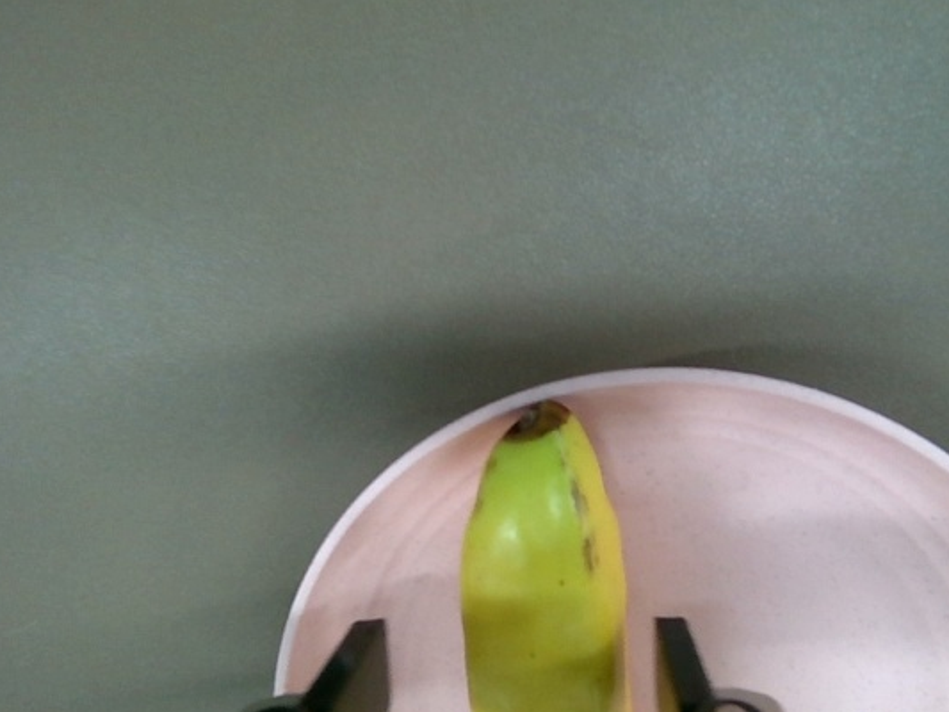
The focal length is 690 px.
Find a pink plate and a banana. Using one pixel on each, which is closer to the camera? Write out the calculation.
Pink plate: at (846, 556), depth: about 16.7 cm
Banana: at (545, 636), depth: about 14.3 cm
Depths: 14.3 < 16.7
Closer: banana
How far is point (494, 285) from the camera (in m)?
0.171
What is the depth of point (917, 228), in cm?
15.6
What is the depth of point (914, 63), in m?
0.150
